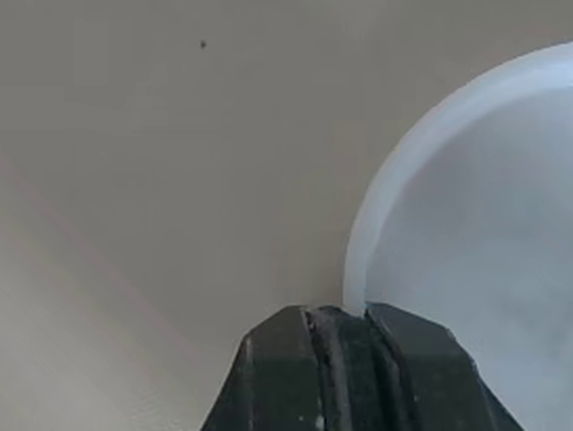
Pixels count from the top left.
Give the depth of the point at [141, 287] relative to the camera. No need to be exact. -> I'd say 4 inches.
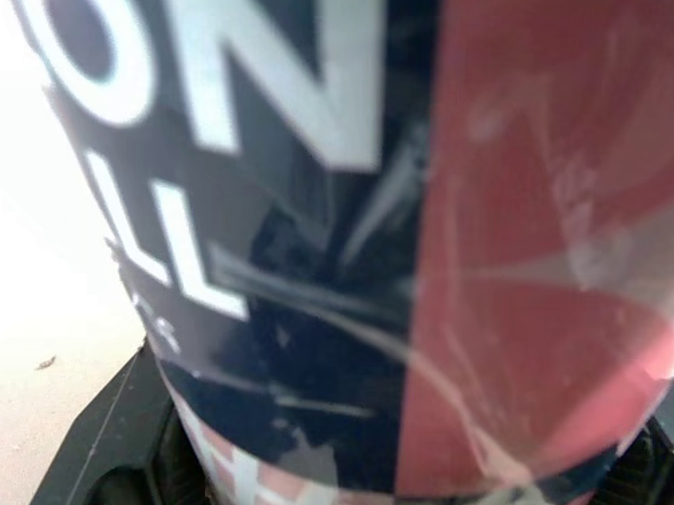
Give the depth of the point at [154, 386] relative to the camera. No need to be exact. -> I'd say 3 inches.
